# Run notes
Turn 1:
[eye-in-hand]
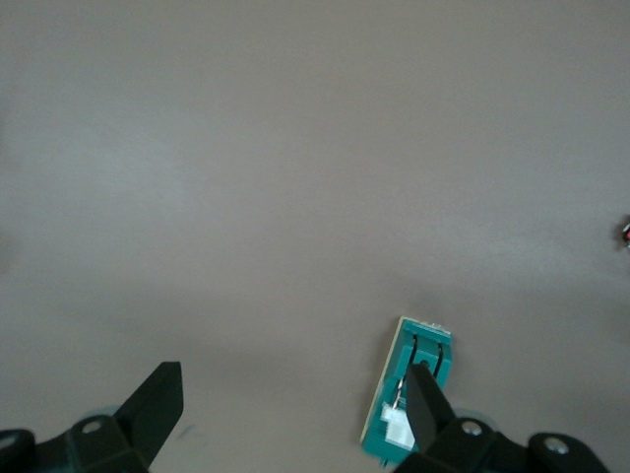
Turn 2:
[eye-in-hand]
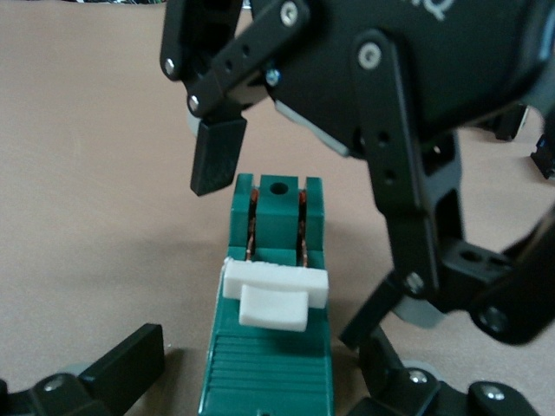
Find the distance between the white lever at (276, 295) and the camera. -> 11.5 centimetres
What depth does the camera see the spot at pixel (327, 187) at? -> 23.1 centimetres
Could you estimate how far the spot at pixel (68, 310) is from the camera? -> 15.7 centimetres
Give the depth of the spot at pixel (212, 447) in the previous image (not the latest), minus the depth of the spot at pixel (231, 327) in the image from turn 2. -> 23.5 centimetres
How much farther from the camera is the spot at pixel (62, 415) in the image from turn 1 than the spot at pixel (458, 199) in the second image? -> 25.9 centimetres
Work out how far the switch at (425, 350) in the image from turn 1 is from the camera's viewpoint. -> 30.9 centimetres
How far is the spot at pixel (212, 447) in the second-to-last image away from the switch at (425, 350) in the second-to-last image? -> 21.9 centimetres
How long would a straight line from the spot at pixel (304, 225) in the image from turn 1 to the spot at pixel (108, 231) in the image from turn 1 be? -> 19.8 centimetres
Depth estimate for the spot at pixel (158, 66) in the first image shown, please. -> 39.5 centimetres
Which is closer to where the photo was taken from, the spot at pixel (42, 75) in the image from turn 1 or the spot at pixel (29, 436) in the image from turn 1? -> the spot at pixel (29, 436) in the image from turn 1
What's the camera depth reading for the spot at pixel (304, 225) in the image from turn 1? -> 37.0 centimetres
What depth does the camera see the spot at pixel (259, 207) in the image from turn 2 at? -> 14.4 centimetres
